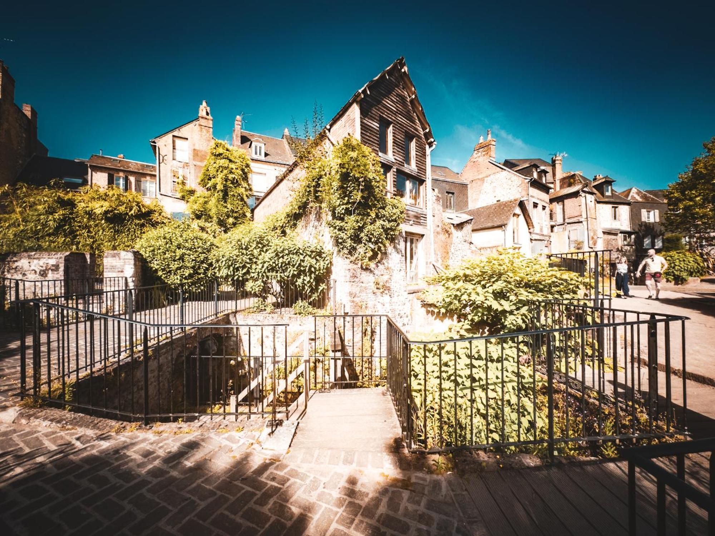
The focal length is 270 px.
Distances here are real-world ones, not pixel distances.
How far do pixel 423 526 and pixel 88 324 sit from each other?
11.1 meters

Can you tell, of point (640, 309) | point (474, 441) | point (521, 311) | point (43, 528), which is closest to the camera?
point (43, 528)

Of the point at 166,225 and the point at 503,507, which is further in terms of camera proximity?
the point at 166,225

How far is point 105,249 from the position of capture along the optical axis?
1299 cm

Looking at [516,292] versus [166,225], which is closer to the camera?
[516,292]

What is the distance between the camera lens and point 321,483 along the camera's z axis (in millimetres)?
2674

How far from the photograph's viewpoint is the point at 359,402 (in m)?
4.30

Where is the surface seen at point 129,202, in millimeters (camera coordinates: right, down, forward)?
(-11471, -3307, 13664)

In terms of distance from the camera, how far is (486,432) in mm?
3469

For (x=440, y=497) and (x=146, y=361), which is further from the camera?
(x=146, y=361)

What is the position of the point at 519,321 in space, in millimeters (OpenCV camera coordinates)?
(3842, 1272, 6410)

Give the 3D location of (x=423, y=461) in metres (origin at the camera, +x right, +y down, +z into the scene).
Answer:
(0.71, 2.10, 2.94)

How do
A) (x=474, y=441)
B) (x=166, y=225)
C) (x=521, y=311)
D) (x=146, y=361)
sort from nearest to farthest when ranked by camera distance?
(x=146, y=361) < (x=474, y=441) < (x=521, y=311) < (x=166, y=225)

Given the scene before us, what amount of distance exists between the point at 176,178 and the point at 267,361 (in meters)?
23.8

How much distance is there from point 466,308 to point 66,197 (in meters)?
18.4

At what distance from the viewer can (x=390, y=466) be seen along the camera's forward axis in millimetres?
2875

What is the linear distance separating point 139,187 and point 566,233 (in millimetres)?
44863

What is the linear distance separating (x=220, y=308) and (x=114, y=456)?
764 centimetres

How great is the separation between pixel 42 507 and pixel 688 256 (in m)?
29.8

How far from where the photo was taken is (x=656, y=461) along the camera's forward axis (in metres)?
3.56

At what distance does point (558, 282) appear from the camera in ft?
23.5

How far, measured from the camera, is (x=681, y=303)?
10.4 m

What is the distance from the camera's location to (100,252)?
1294cm
